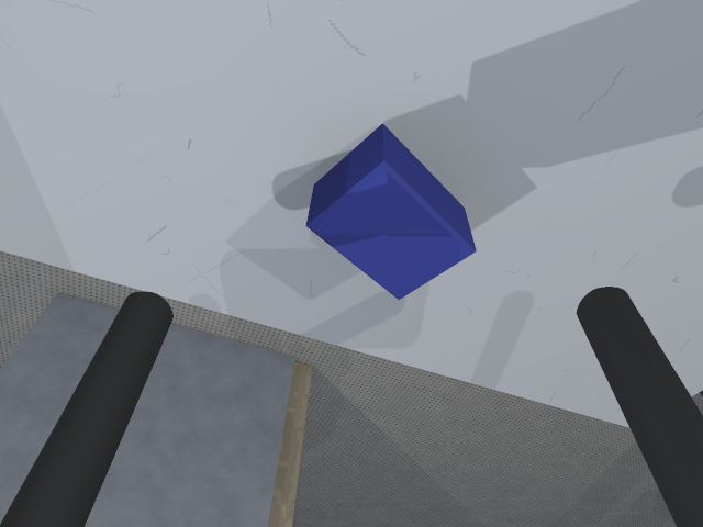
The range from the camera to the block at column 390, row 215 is 4.5 in.
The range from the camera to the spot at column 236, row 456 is 40.3 in.
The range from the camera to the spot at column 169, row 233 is 5.9 in.
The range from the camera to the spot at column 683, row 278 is 6.1 in.
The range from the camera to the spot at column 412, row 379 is 52.6 in.
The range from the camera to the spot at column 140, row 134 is 5.0 in.
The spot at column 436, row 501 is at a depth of 73.9 in.
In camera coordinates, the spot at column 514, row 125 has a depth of 4.8 in.
